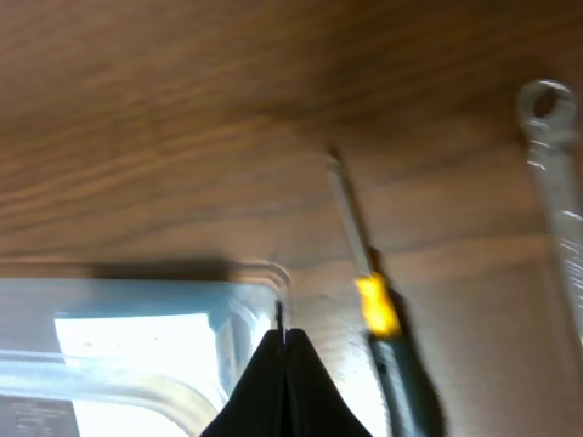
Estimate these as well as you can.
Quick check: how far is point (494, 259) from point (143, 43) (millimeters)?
Somewhere around 173 millimeters.
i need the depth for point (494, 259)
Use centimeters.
That's 16 centimeters.
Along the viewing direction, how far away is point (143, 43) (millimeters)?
171 millimeters.
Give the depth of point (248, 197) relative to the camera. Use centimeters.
Point (248, 197) sits about 17 centimeters away.
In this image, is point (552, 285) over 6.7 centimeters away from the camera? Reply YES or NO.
YES
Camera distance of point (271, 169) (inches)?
I'd say 7 inches.
